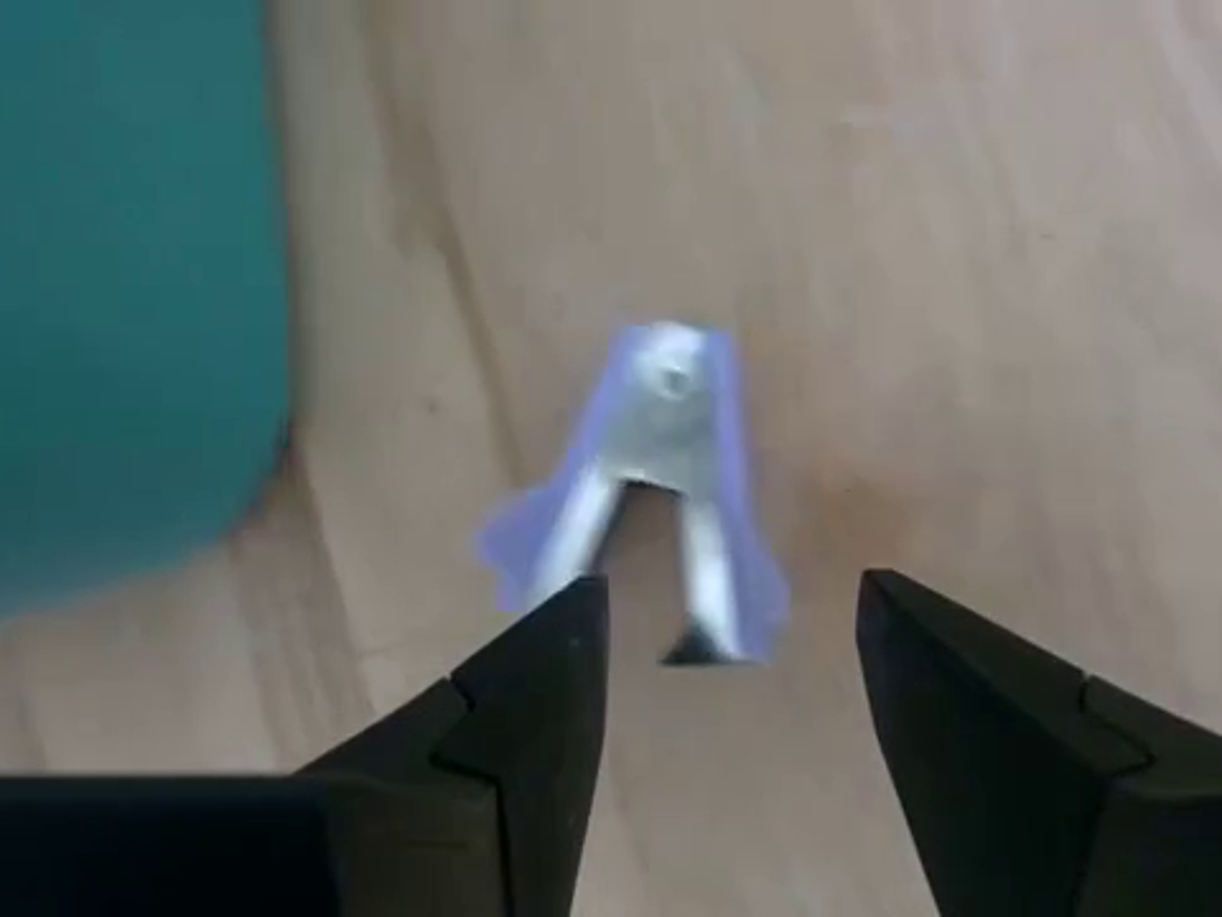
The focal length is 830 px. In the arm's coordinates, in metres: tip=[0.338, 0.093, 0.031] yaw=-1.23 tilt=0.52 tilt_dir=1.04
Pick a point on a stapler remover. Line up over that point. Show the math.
Stapler remover: pixel (660, 475)
Where the gripper would land: (773, 585)
Gap right in the image ≈ -0.017 m
Gap up in the image ≈ 0.018 m
Image right, in the arm's axes = (cos(yaw), sin(yaw)) = (cos(-1.23), sin(-1.23)) = (0.334, -0.942)
Image up, in the arm's axes = (-sin(yaw), cos(yaw)) = (0.942, 0.334)
Move = gap right × image right + gap up × image up = -0.017 × (0.334, -0.942) + 0.018 × (0.942, 0.334) = (0.011, 0.022) m
New position = tip + move = (0.338, 0.093) + (0.011, 0.022) = (0.349, 0.115) m
Length of the move = √(0.011² + 0.022²) = 0.025 m
Lined up already (within 0.02 m)? 0.025 ≥ 0.02, so no
